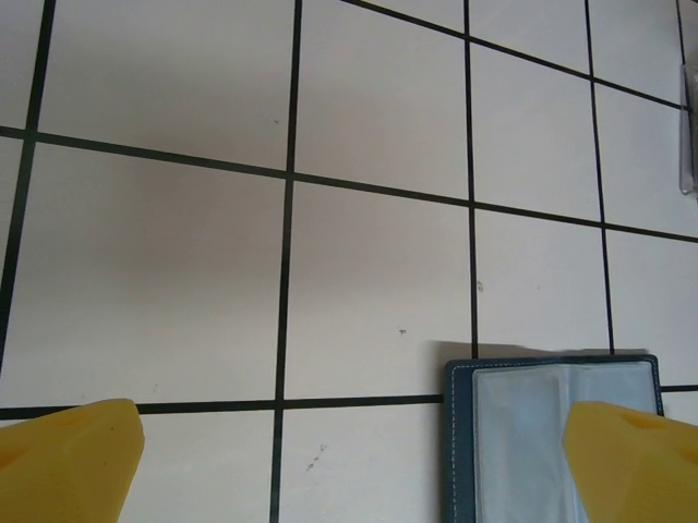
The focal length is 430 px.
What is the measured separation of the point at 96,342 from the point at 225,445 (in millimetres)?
63

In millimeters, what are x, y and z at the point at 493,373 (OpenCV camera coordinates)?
(71, 53, 209)

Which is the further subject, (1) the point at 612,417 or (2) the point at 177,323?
(2) the point at 177,323

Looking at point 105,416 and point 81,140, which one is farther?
point 81,140

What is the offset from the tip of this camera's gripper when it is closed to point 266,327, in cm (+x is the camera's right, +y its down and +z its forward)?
(-3.5, -0.7, 8.9)

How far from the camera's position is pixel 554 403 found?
222mm

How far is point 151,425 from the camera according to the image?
0.161 metres

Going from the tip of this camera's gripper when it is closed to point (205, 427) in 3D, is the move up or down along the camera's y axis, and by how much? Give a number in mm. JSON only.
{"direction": "down", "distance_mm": 30}

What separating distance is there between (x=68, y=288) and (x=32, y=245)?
0.020 metres

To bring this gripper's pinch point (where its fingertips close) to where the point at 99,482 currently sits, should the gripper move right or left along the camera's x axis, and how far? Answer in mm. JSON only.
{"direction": "left", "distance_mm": 48}

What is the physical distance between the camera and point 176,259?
17.3 cm

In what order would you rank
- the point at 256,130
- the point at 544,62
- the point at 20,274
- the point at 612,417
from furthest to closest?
the point at 544,62
the point at 256,130
the point at 20,274
the point at 612,417

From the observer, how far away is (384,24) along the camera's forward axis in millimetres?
227

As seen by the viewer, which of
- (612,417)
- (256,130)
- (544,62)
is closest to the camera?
(612,417)

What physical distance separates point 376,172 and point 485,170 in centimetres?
6.8

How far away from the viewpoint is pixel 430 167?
22.5 cm

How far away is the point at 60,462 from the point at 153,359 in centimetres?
9.9

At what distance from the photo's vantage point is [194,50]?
187 mm

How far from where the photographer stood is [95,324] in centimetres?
15.9

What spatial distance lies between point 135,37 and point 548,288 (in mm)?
238

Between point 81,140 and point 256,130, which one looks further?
point 256,130

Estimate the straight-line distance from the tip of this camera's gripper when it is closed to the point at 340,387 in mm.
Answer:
99

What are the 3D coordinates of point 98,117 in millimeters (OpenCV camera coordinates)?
(-98, -58, 169)

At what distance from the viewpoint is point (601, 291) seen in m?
0.258

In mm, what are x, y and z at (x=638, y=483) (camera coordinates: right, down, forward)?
(49, 37, 71)

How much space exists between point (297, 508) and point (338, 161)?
6.03 inches

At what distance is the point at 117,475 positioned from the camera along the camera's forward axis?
86 mm
